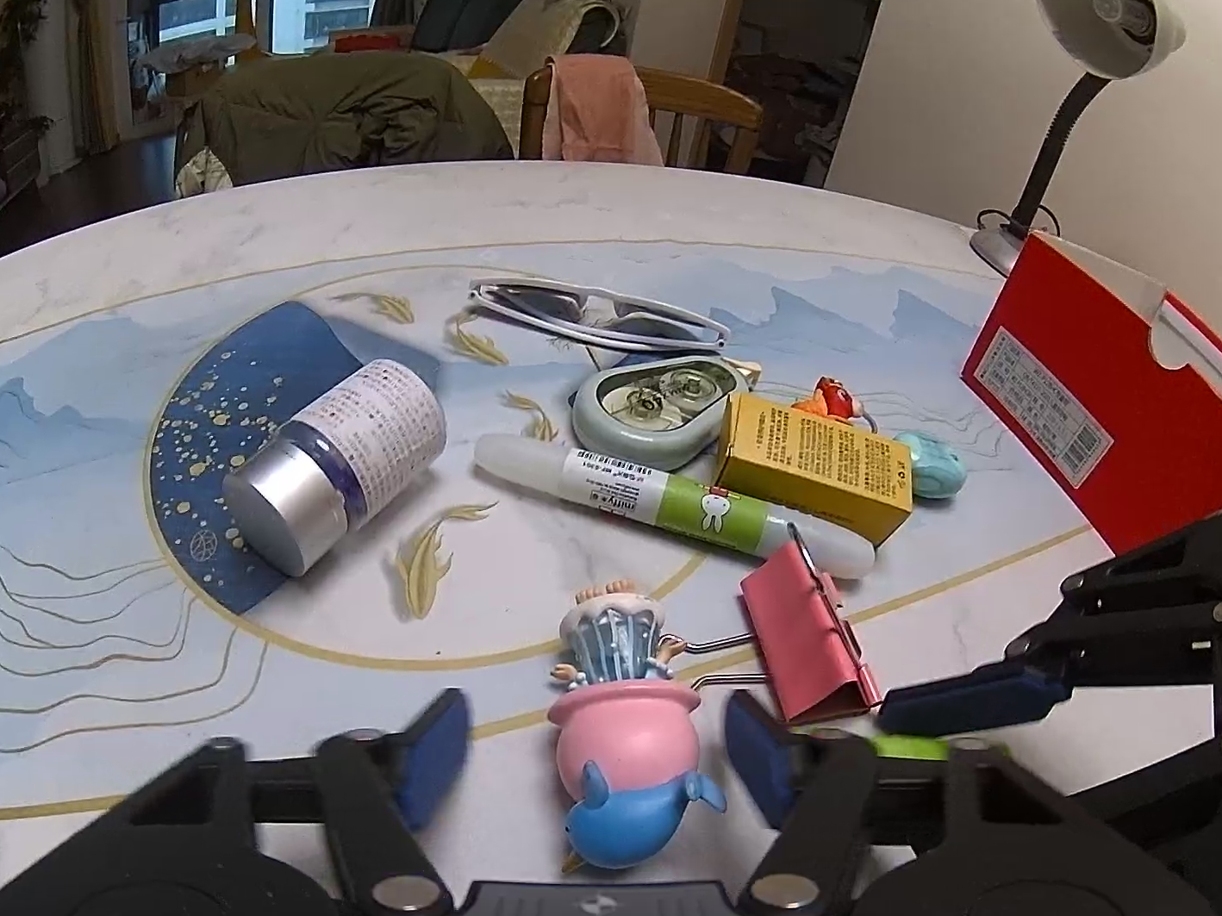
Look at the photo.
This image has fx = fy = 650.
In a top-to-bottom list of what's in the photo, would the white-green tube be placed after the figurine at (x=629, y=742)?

no

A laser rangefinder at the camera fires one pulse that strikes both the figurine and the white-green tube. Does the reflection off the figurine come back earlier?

yes

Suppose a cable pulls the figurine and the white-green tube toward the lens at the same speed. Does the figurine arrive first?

yes

